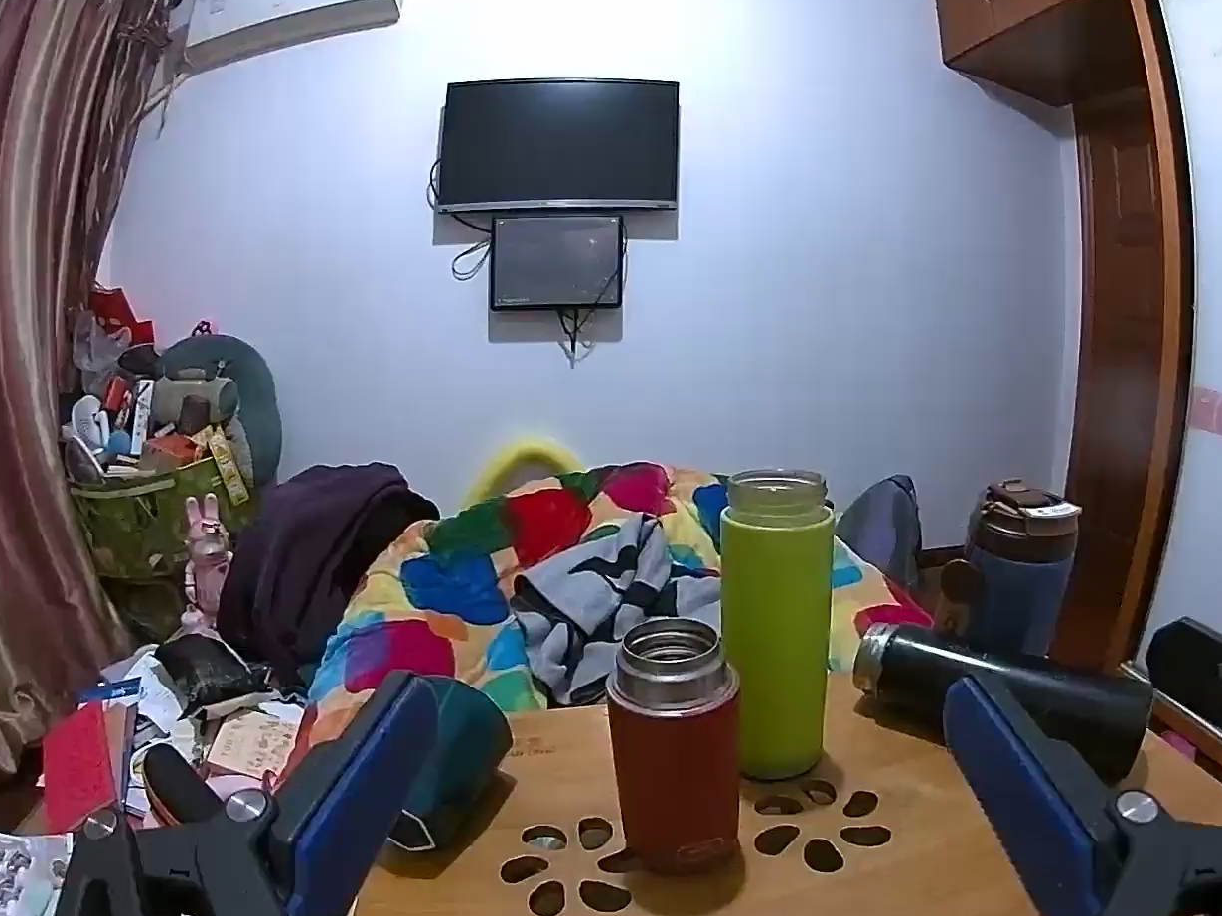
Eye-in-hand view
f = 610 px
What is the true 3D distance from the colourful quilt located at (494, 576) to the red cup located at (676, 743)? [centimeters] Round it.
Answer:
70
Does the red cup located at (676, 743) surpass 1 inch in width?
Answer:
yes
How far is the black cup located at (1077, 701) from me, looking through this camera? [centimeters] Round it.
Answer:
31
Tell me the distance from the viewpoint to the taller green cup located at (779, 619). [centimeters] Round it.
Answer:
32
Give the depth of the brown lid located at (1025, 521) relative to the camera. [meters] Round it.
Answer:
0.36
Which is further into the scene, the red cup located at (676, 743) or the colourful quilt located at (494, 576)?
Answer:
colourful quilt
